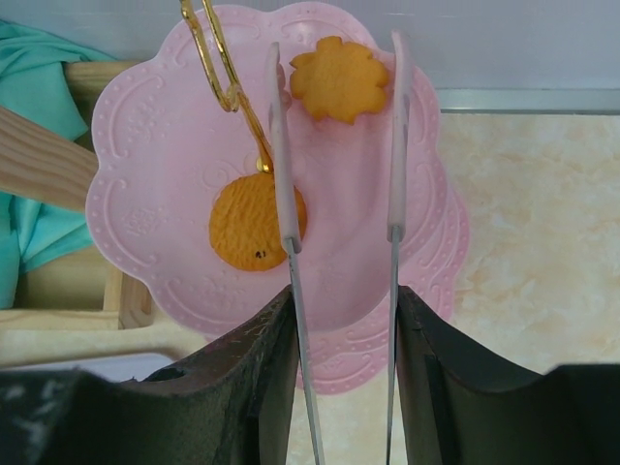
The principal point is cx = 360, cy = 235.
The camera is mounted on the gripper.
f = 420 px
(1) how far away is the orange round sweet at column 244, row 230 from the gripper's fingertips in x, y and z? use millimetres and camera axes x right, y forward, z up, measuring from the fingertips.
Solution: -45, 28, 23
